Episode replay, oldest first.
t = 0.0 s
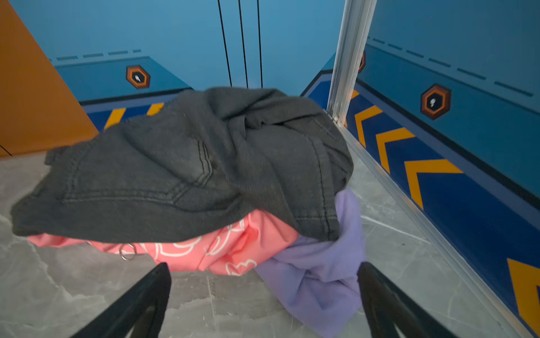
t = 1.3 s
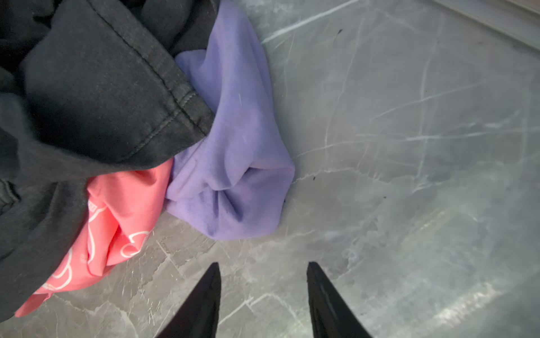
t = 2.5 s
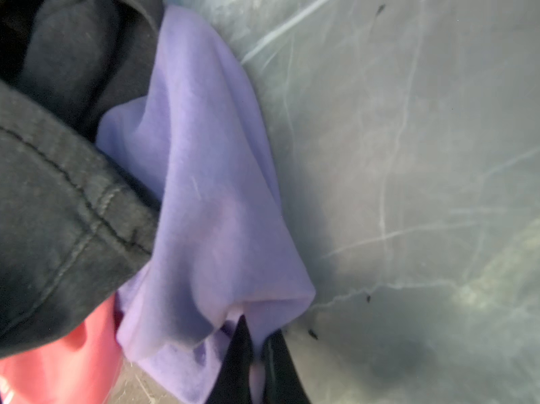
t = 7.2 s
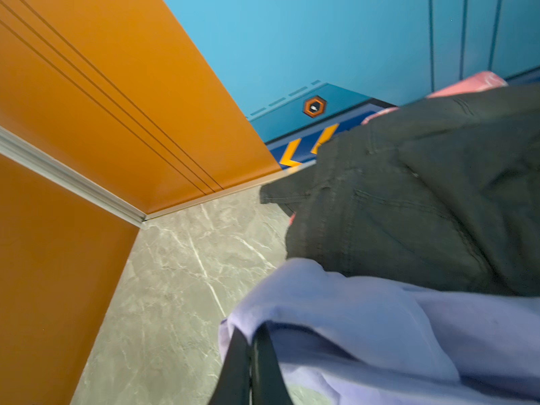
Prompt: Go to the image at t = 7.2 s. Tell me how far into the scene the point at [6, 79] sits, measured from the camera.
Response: Roughly 42.2 cm

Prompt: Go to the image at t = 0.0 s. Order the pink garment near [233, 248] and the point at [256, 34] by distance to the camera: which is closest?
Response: The pink garment near [233, 248]

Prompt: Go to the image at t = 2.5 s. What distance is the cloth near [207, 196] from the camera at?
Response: Roughly 7.1 cm

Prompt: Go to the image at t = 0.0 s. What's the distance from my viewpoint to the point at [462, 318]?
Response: Roughly 18.6 cm

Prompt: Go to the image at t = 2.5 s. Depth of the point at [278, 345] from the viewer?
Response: Roughly 7.6 cm

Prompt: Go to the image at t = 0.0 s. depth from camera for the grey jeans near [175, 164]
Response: Roughly 20.4 cm

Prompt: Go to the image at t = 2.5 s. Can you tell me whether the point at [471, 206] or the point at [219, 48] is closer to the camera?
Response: The point at [471, 206]

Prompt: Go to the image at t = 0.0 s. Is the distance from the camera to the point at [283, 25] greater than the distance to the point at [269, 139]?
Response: Yes

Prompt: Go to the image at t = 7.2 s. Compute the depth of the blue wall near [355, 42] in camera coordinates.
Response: Roughly 36.0 cm

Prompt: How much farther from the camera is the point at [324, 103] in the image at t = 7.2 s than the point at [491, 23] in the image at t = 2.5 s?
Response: 37.6 cm

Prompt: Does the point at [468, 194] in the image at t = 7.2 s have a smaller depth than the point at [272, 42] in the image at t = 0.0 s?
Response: Yes

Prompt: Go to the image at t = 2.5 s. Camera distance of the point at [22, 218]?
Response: Roughly 7.9 cm

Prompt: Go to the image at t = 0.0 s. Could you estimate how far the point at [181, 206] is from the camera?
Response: Roughly 17.5 cm

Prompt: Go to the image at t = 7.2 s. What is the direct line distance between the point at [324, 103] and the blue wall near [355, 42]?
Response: Roughly 10.5 cm

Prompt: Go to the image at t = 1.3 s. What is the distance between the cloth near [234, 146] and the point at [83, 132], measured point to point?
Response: Roughly 10.0 cm

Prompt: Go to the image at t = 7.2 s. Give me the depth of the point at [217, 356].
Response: Roughly 41.7 cm

